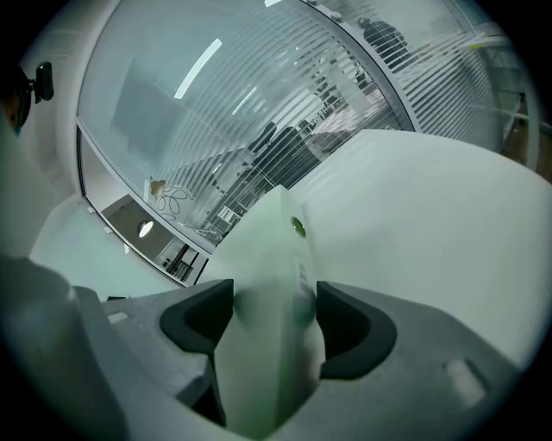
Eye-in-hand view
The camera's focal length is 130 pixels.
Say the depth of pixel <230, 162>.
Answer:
About 41 cm.
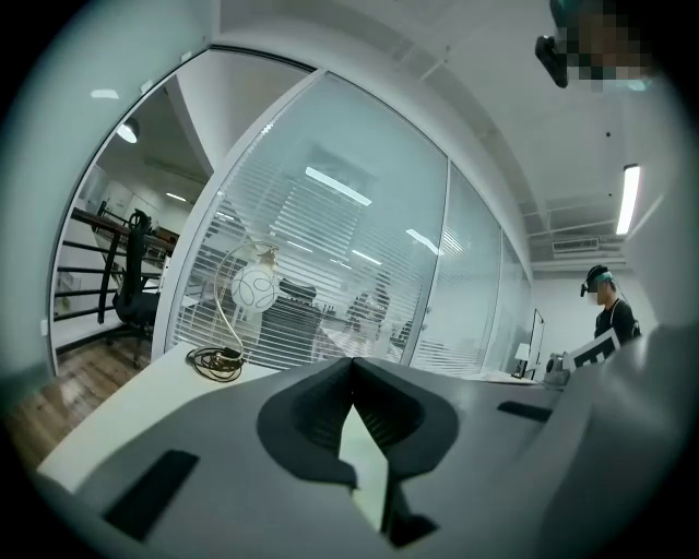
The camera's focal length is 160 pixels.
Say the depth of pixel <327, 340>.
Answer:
About 61 cm.
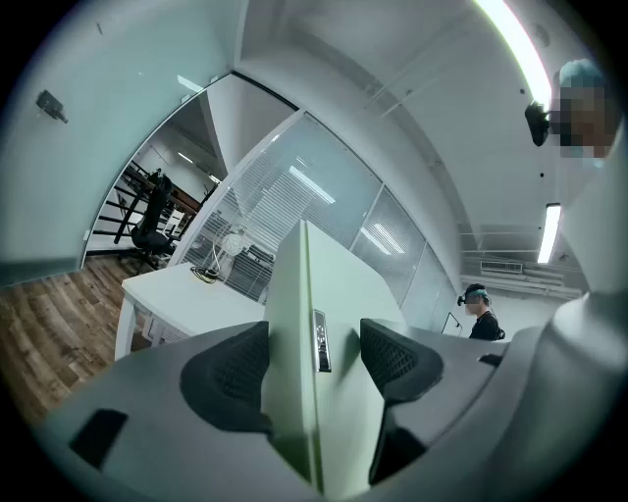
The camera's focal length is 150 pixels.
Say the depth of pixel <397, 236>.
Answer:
About 147 cm.
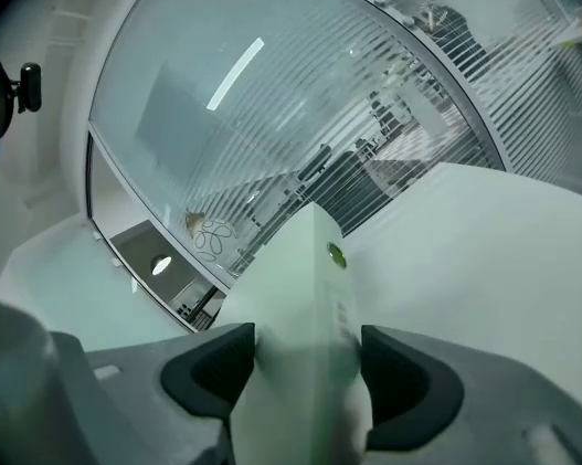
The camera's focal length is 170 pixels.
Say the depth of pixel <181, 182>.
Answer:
About 56 cm.
